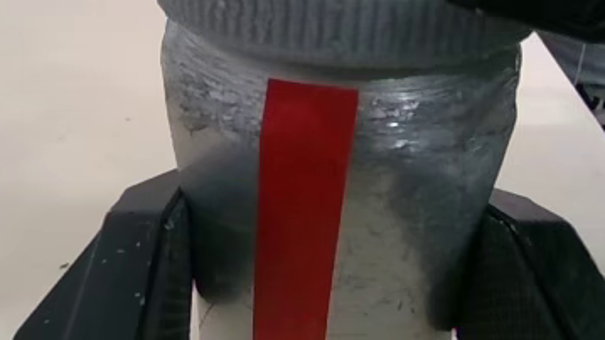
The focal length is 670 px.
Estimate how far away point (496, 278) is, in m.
0.077
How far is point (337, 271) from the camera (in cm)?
7.4
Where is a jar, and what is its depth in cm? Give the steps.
Location: (334, 302)
Opposite edges: (192, 220), (492, 193)
Apparent size = √((492 - 192)² + (220 - 193)²) = 301 px
Physical size ≈ 3.6 cm
Distance = focal length × physical size / apparent size = 670 × 3.6 / 301 = 8.0 cm
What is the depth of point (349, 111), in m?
0.065
